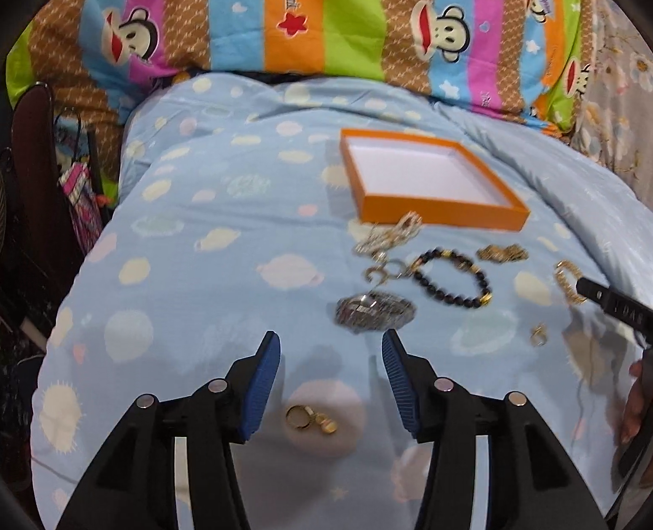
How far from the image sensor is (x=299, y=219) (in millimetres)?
242

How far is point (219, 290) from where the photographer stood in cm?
18.3

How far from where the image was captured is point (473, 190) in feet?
0.998

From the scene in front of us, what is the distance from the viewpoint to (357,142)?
36.0 centimetres

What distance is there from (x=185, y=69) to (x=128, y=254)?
20.44 inches

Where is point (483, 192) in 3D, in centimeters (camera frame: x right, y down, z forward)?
(22.1, -10.3, 30.7)

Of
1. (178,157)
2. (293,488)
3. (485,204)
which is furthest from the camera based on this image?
(178,157)

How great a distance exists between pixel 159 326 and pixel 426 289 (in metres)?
0.202

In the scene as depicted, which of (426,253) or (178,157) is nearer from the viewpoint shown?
(426,253)

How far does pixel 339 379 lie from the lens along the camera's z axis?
0.464 feet

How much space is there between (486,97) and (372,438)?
86.8 centimetres

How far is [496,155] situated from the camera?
406 millimetres

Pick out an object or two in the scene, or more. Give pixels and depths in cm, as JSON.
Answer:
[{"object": "silver watch", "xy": [374, 310], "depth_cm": 16.5}, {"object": "bed", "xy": [212, 289], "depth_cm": 18.3}]

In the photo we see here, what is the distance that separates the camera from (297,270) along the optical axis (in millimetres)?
199

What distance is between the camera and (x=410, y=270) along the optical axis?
0.200 meters

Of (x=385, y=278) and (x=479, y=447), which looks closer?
(x=479, y=447)

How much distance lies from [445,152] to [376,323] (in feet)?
1.148

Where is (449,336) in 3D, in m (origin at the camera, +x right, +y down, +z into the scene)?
(0.085, 0.049, 0.161)
